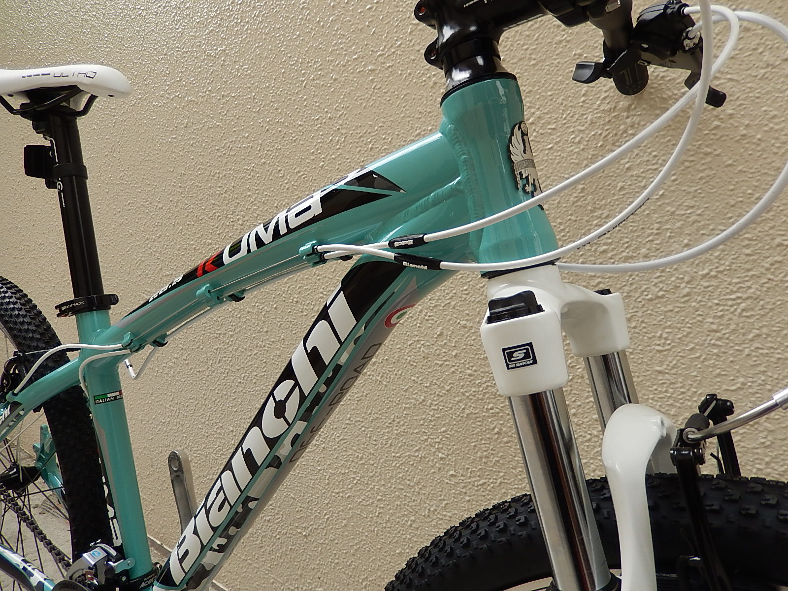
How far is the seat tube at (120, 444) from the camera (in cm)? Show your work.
Edge pixels: (94, 311), (133, 578)
True size ≈ 31.6 cm
Size in the image = √((133 - 94)² + (578 - 311)²) = 270 px
Focal length ≈ 570 px
Distance = focal length · true size / size in the image = 570 · 31.6 / 270 = 66.7 cm
